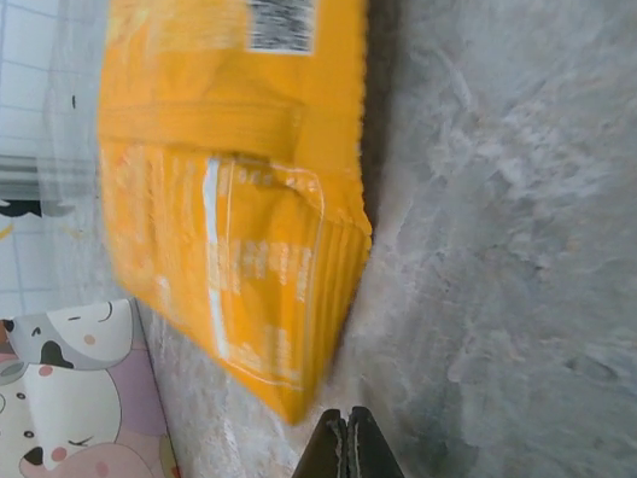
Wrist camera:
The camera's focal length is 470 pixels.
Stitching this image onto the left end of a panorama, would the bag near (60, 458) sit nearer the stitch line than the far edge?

No

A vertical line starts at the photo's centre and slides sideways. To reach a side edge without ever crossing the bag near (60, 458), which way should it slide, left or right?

Right

